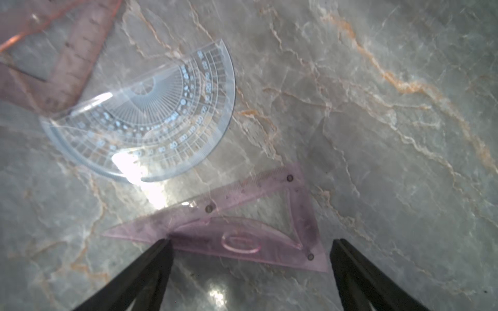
(1) If you stood behind the lens, would the purple triangle seen at 242,215 be on your right compared to the protractor seen at 145,115?
Solution: yes
(2) To pan the camera from the purple triangle seen at 242,215 toward the protractor seen at 145,115, which way should it not turn, right or left?
Solution: right
